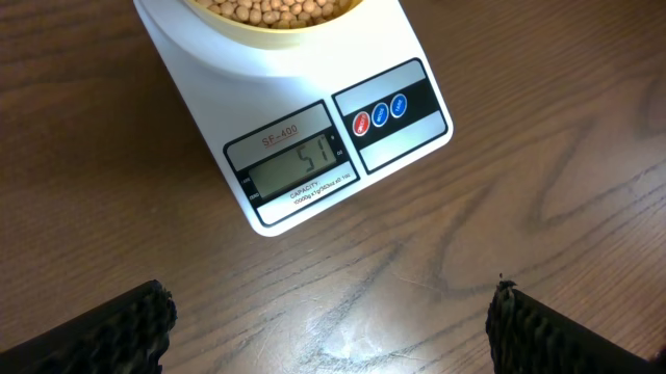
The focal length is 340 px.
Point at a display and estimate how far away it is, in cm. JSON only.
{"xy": [308, 157], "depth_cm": 20.7}
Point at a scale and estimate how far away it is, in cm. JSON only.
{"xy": [319, 114], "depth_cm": 20.7}
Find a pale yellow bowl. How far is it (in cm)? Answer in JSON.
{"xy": [255, 36], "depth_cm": 15.7}
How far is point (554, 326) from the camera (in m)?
0.074
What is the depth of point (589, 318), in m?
0.266
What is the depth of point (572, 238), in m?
0.268
